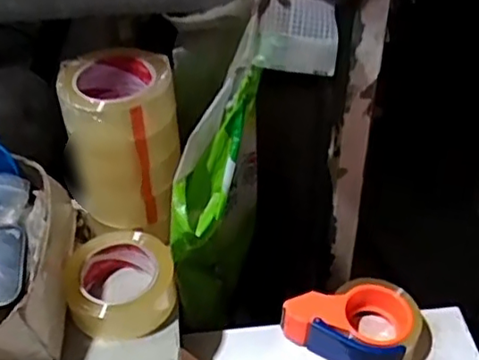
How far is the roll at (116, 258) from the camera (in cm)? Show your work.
Opposite edges: (64, 284), (175, 285)
Real size ≈ 11.9 cm
Size in the image = √((175 - 64)² + (285 - 284)²) = 111 px
Focal length ≈ 620 px
Depth = focal length × real size / size in the image = 620 × 11.9 / 111 = 66.5 cm
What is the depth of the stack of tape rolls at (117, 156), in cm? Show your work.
Opposite edges: (139, 49), (163, 241)
Real size ≈ 21.1 cm
Size in the image = √((163 - 139)² + (241 - 49)²) = 193 px
Depth = focal length × real size / size in the image = 620 × 21.1 / 193 = 67.8 cm
